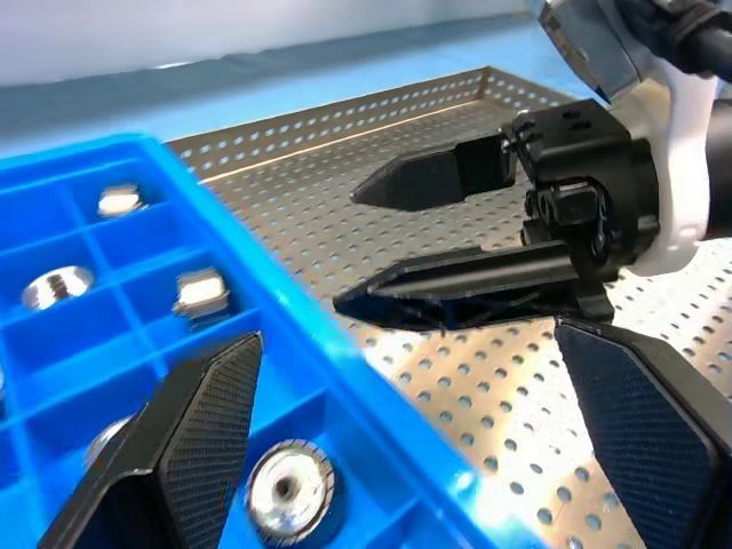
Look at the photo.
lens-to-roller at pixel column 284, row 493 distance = 16.9cm
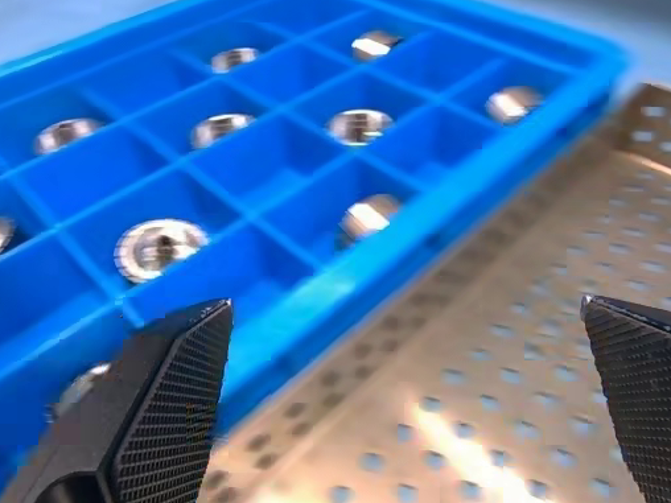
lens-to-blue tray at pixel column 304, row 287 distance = 16.8cm
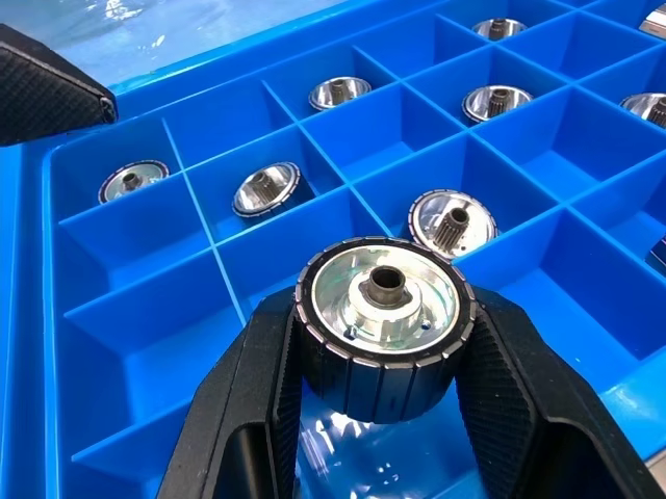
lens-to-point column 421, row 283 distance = 8.9cm
